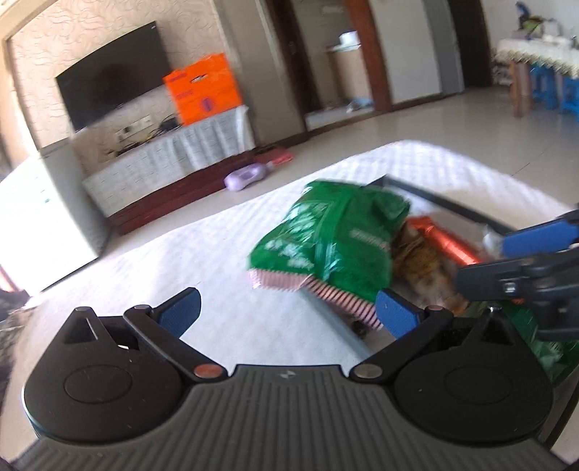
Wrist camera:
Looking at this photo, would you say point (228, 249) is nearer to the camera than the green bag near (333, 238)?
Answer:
No.
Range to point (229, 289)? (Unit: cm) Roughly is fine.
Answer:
28 cm.
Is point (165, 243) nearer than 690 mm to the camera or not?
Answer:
Yes.
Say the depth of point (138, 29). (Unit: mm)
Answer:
1343 mm, roughly.
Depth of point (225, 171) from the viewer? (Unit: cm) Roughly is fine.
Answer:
Depth: 177 cm.
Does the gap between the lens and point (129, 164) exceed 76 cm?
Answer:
Yes.
